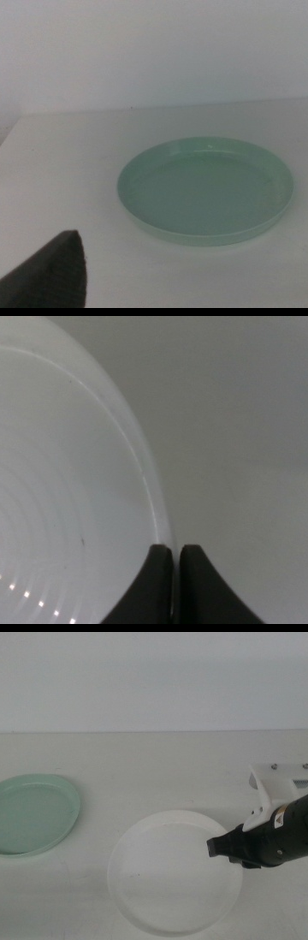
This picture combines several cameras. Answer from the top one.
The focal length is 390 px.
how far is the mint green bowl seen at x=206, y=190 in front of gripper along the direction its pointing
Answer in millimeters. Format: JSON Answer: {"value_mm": 275}
